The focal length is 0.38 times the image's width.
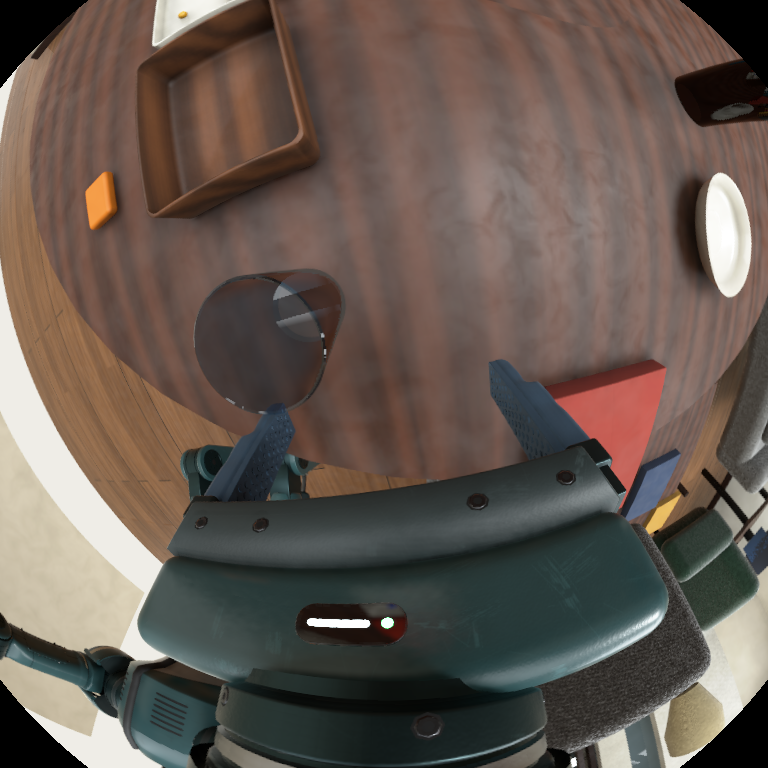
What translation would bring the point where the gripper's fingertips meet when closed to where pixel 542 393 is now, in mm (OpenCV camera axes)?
(62, -4, -48)

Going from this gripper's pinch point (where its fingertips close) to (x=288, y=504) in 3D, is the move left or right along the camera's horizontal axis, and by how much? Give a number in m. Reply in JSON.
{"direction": "left", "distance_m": 0.025}

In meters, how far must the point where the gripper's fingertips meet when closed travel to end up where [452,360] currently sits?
0.095

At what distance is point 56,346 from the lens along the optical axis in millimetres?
970

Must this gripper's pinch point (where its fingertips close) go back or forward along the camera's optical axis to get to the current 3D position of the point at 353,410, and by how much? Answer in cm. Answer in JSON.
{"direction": "forward", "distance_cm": 9.5}

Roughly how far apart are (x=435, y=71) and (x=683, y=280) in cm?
31.1

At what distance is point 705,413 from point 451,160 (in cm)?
125.1

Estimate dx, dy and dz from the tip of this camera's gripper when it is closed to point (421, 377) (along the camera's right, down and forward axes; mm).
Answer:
(29, -13, 81)

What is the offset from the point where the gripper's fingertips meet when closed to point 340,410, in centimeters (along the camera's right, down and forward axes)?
(-3.8, 1.5, 9.5)

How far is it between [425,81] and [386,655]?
279mm

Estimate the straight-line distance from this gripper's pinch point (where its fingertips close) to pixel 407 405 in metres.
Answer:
0.095

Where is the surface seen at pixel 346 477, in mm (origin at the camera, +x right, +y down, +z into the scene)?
(-170, 424, 1271)

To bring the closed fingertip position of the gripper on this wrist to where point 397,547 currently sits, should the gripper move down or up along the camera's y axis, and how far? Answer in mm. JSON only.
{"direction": "down", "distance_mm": 23}

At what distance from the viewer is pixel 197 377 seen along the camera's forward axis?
23.5 centimetres

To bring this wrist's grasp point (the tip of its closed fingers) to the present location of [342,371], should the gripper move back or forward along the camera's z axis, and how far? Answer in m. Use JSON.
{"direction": "forward", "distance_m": 0.079}

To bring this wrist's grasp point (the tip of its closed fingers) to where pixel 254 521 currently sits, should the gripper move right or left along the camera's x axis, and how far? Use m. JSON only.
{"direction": "left", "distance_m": 0.033}

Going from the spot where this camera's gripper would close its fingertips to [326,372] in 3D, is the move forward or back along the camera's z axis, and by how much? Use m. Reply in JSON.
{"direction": "forward", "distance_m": 0.080}

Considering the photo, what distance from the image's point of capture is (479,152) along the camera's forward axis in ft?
0.507

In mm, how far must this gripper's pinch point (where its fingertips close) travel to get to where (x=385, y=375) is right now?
82

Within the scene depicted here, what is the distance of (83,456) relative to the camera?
53.88 inches
